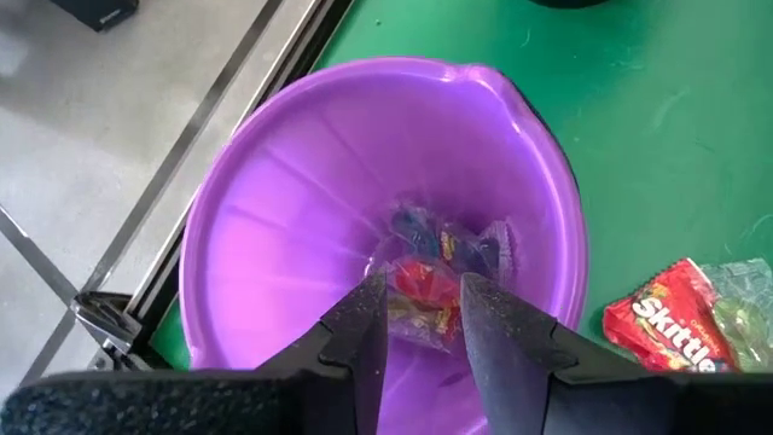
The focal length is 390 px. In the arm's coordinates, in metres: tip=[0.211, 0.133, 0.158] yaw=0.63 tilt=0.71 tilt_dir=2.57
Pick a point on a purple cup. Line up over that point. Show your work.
Purple cup: at (303, 218)
Where the gripper would land: (480, 320)
Gap right in the picture ≈ -0.093 m
Gap up in the picture ≈ 0.057 m
Picture right, in the arm's axes = (cos(yaw), sin(yaw)) = (cos(0.63), sin(0.63)) = (0.808, 0.589)
Picture up, in the arm's axes = (-sin(yaw), cos(yaw)) = (-0.589, 0.808)
Move = gap right · picture right + gap up · picture up = -0.093 · (0.808, 0.589) + 0.057 · (-0.589, 0.808) = (-0.109, -0.009) m
Goal = tip + move = (0.211, 0.133) + (-0.109, -0.009) = (0.102, 0.124) m
Length of the move = √((-0.109)² + (-0.009)²) = 0.109 m
Lined up to begin with (within 0.02 m)? 0.109 ≥ 0.02, so no
